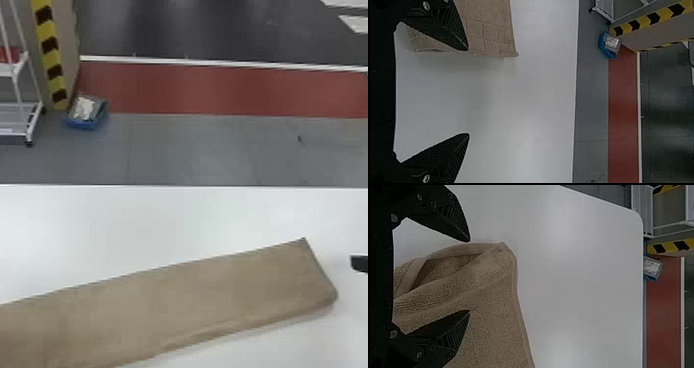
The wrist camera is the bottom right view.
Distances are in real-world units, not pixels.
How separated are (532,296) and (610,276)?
0.648 feet

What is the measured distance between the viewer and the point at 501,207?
0.831 feet

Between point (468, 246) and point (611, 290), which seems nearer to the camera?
point (468, 246)

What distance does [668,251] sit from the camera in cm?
174.4

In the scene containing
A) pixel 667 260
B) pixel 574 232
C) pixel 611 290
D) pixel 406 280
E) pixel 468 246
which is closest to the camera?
pixel 406 280

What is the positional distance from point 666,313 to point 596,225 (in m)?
2.440

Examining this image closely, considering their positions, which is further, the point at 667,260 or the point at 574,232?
the point at 667,260

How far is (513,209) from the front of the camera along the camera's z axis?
0.861 feet

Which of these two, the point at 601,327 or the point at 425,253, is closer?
the point at 425,253

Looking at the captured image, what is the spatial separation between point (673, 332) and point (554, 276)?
9.004 ft

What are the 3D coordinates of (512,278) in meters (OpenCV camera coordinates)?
(-0.029, 0.004, 0.249)

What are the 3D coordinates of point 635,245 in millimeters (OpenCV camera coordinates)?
(259, -76, 411)

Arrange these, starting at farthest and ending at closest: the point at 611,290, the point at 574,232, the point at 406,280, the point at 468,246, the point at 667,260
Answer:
the point at 667,260 → the point at 611,290 → the point at 574,232 → the point at 468,246 → the point at 406,280

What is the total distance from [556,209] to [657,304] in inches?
91.26

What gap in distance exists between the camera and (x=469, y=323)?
0.227 meters

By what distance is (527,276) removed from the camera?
0.896ft

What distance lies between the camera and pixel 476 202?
0.237 m

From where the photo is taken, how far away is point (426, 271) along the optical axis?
208 millimetres

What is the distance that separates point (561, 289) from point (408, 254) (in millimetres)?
237

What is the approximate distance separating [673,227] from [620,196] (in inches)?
24.49

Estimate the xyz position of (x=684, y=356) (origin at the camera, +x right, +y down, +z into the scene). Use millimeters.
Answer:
(2161, 1144, 2333)

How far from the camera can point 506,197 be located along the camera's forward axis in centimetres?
25.7

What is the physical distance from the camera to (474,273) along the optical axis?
0.731 feet
